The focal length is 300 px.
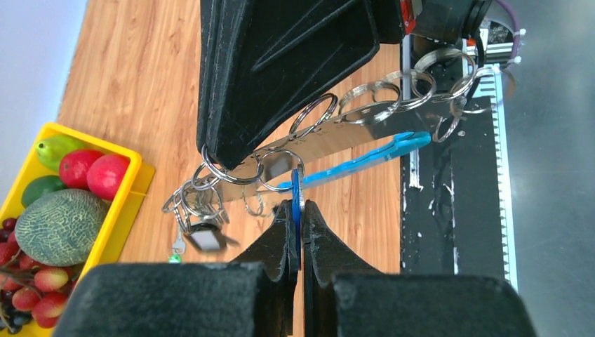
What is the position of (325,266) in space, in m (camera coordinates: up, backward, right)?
(-0.024, -0.077, 0.006)

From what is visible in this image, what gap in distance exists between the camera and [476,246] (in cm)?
37.4

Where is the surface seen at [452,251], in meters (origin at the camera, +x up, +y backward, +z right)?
(-0.101, -0.381, 0.189)

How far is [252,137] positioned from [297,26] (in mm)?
44

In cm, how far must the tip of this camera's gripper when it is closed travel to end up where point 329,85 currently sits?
6.0

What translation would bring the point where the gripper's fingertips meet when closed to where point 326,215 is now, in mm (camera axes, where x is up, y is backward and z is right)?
(-46, -289, 35)

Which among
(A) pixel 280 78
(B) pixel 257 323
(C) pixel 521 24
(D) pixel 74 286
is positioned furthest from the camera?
(D) pixel 74 286

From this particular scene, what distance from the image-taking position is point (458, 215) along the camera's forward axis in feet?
1.274

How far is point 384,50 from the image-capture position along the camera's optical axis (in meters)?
0.474

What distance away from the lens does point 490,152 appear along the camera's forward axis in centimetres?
39.4

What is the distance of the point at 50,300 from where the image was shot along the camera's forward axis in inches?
17.96

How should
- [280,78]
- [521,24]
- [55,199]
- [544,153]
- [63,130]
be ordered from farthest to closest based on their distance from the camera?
[63,130], [55,199], [521,24], [544,153], [280,78]

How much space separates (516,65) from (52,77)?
0.878m

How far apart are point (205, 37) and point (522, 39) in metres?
0.478

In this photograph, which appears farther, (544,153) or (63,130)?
(63,130)

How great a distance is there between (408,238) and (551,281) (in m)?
0.161

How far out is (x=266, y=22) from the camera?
101 millimetres

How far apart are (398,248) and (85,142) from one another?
0.552 meters

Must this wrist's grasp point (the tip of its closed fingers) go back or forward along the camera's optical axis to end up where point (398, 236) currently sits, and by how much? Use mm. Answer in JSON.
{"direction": "forward", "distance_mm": 257}

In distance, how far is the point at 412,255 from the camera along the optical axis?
1.293ft

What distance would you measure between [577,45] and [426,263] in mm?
347

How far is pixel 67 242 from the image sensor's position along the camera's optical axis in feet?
1.436

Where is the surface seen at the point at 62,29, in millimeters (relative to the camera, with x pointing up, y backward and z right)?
(322, -677, -543)

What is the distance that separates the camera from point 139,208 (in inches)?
20.84

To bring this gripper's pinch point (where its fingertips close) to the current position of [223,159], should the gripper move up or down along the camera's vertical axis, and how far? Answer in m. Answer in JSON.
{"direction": "up", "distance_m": 0.022}

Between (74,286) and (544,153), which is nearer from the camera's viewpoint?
(544,153)
